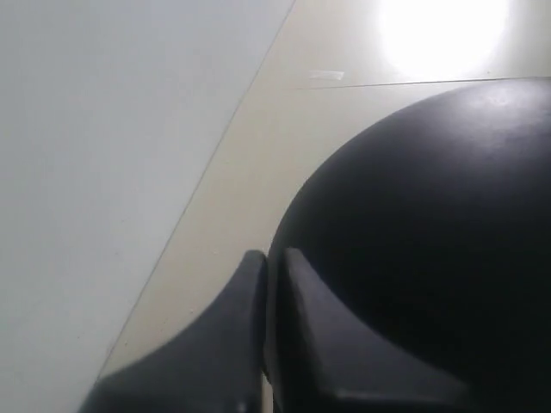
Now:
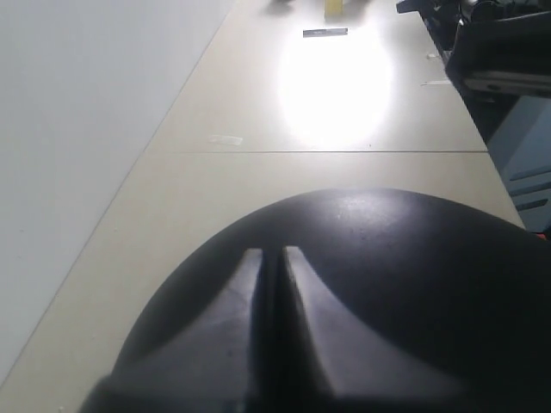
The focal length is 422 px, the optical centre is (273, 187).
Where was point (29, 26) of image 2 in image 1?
out of view
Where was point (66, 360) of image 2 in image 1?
[195, 274]
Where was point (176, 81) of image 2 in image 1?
[275, 18]
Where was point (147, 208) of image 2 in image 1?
[254, 144]
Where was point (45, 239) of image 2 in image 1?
[170, 171]
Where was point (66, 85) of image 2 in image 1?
[181, 26]
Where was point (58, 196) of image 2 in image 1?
[178, 132]
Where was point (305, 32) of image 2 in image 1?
out of view
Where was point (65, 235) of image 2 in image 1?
[185, 168]
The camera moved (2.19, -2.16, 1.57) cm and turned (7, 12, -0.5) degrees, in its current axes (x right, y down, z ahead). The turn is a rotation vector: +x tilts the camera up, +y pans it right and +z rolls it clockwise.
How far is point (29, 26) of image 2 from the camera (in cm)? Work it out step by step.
Match in image 1: out of view, so can't triangulate
Estimated depth ~ 50.3 cm
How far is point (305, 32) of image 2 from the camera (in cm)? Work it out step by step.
Match in image 1: out of view, so can't triangulate
Estimated depth ~ 117.0 cm
